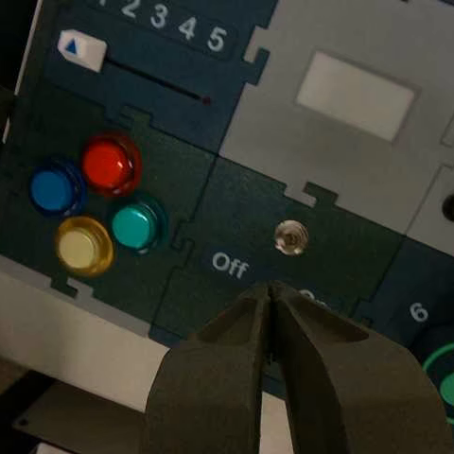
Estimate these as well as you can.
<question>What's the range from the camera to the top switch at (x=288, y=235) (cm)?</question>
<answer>Approx. 20.8 cm</answer>
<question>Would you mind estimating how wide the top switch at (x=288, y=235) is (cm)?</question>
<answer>Approx. 1.7 cm</answer>
